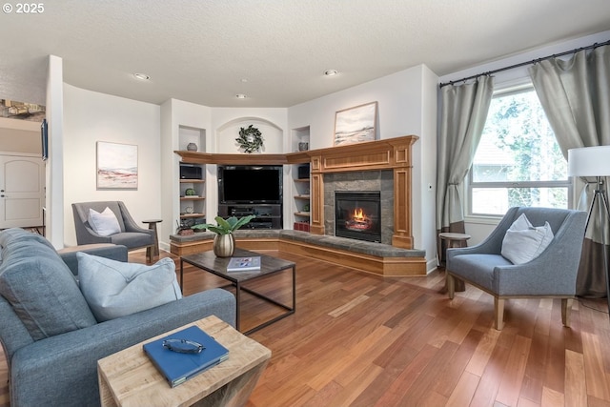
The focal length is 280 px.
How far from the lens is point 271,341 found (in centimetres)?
204

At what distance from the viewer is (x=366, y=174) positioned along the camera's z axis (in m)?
4.16

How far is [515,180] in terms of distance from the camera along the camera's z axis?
3.43m

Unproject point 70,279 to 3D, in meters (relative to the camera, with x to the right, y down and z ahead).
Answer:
(-1.00, 0.32, 1.19)

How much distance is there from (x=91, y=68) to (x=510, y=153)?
5.38 metres

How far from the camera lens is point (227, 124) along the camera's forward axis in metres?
5.42

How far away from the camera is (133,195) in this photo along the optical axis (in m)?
4.89

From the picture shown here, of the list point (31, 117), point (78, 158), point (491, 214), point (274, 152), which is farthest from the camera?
point (31, 117)

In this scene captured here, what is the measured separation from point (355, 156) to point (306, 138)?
1.55 meters

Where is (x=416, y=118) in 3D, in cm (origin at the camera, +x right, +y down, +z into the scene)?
(142, -108, 357)

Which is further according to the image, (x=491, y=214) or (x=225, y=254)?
(x=491, y=214)

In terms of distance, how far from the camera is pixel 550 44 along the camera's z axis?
307cm

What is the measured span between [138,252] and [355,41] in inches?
187

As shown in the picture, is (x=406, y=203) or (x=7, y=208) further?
(x=7, y=208)

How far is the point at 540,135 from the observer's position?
326 centimetres

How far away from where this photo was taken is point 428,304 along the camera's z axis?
267 cm

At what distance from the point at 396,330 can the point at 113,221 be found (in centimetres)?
401

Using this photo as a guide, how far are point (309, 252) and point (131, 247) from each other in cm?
255

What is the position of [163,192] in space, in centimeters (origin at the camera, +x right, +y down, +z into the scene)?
(-260, -21, 514)

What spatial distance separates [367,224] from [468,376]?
2678 millimetres

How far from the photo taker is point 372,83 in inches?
159

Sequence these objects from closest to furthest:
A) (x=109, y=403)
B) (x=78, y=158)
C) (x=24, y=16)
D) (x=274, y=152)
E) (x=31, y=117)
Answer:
(x=109, y=403)
(x=24, y=16)
(x=78, y=158)
(x=274, y=152)
(x=31, y=117)

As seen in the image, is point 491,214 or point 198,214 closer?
point 491,214
